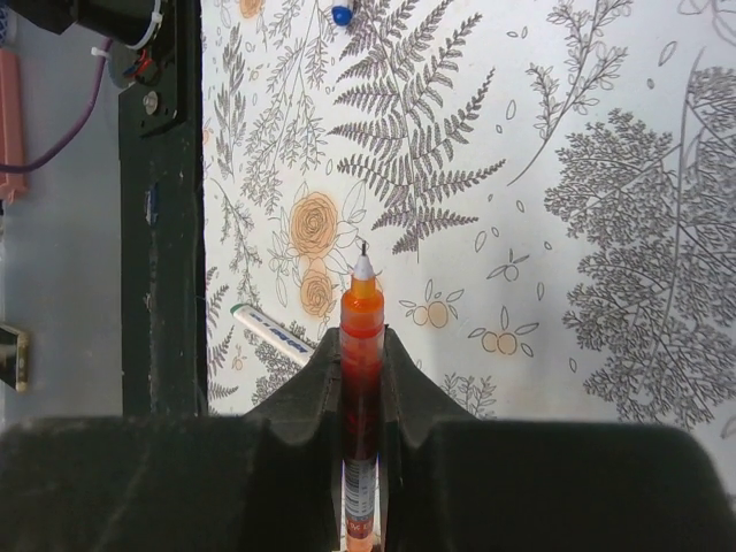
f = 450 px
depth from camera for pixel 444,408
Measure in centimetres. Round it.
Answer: Pixel 444,408 lies at roughly 8 centimetres from the camera.
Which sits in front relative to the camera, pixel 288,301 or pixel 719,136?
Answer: Looking at pixel 288,301 and pixel 719,136, the camera sits closer to pixel 719,136.
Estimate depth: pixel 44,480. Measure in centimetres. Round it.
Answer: From the viewpoint of this photo, pixel 44,480 is 3 centimetres away.
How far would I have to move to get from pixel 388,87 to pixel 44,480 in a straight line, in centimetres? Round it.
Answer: In the real scene, pixel 388,87 and pixel 44,480 are separated by 24 centimetres, point to point.
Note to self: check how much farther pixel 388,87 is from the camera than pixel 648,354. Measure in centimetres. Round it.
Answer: Taking pixel 648,354 as the reference, pixel 388,87 is farther away by 7 centimetres.
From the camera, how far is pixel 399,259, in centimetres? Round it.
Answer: The distance from the camera to pixel 399,259 is 24 centimetres.
